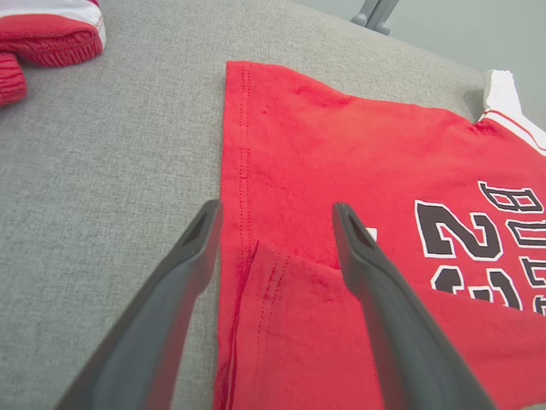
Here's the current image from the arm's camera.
[request] Which one is less deep in the scene, point <490, 64> or point <38, 73>?
[reply] Pretty sure it's point <38, 73>.
[request] Does point <450, 25> lie farther from the camera than point <274, 253>?
[reply] yes
[request] need distance point <450, 25> to point <83, 229>
In millimeters, please.
[reply] Close to 914 millimetres.
[request] quick q: point <348, 241> farther from cam than point <83, 229>?
[reply] no
[request] Give the 3D distance separating point <348, 241> and point <38, 73>. In millimeters, please.
[reply] roughly 226 millimetres
[request] Depth estimate for point <439, 35>, please. In millimeters, please.
[reply] About 710 millimetres from the camera.
